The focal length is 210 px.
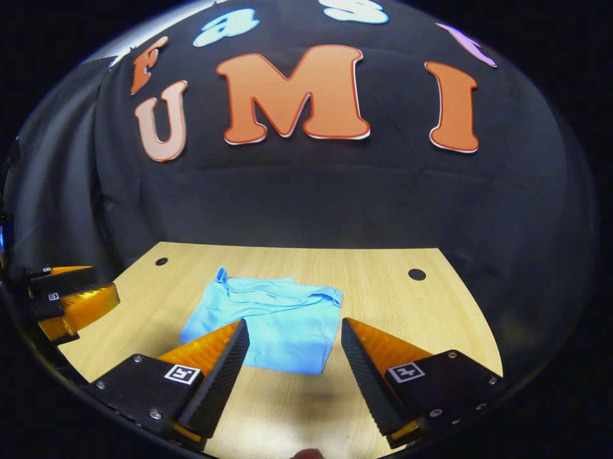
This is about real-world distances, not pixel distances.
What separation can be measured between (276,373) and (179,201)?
61.3 centimetres

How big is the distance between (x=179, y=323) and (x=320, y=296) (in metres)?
0.327

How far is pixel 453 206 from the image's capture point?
19.03 inches

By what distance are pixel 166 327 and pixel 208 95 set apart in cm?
65.0

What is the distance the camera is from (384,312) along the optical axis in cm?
37.4

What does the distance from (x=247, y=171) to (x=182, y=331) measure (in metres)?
0.463

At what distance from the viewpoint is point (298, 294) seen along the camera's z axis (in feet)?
1.414

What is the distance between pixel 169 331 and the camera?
31.4 cm

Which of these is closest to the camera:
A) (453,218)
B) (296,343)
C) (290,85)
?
(296,343)

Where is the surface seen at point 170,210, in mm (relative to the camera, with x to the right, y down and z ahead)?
(-460, -77, 585)

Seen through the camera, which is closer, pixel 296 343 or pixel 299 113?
pixel 296 343

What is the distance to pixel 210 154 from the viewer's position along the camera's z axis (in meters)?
0.470

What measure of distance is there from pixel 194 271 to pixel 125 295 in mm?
254

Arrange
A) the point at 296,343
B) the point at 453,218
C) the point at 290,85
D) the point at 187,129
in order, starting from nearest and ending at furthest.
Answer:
the point at 296,343
the point at 290,85
the point at 187,129
the point at 453,218

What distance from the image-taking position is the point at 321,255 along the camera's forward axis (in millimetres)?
589

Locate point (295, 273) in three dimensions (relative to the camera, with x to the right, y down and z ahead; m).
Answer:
(-0.027, 0.129, 0.522)

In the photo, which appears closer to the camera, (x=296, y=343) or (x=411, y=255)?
(x=296, y=343)

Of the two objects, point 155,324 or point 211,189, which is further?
point 211,189

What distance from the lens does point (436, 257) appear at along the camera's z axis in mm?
532

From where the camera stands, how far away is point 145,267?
20.92 inches

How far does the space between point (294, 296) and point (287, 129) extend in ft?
1.405

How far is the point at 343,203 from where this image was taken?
1.734 feet

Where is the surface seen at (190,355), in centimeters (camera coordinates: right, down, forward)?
(-6.5, 8.2, 8.2)
